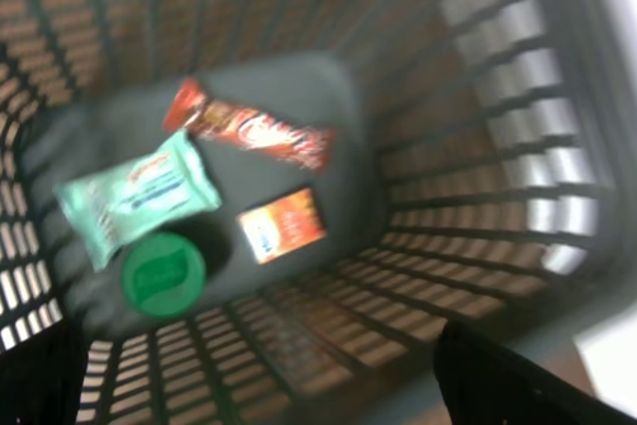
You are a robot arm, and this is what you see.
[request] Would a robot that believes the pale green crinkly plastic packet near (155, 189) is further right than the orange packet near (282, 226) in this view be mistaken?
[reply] yes
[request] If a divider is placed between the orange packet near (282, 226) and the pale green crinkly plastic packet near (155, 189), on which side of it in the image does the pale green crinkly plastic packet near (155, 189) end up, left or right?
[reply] left
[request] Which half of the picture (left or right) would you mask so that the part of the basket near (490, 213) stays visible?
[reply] left
